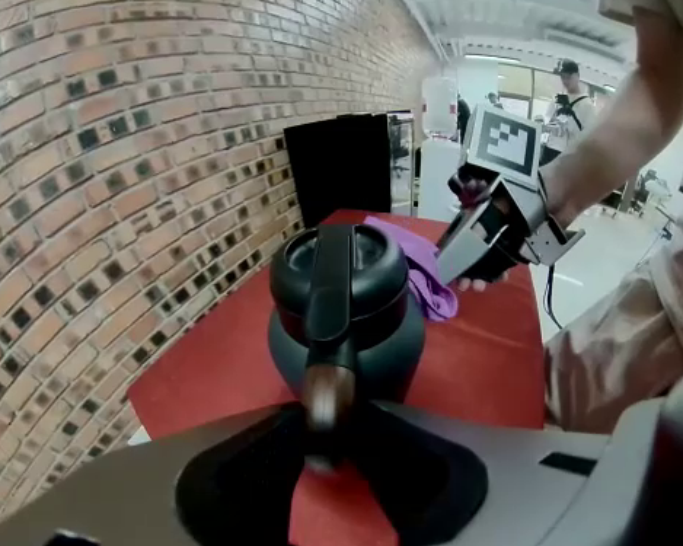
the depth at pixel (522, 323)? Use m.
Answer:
About 0.327m.
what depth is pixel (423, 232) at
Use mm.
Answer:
About 604mm.
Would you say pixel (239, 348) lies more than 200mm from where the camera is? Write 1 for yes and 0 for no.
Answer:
1
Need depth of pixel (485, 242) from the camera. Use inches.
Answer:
About 7.4in.
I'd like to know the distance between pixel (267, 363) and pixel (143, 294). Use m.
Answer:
About 0.449m.
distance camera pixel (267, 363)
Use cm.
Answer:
About 31.9cm.
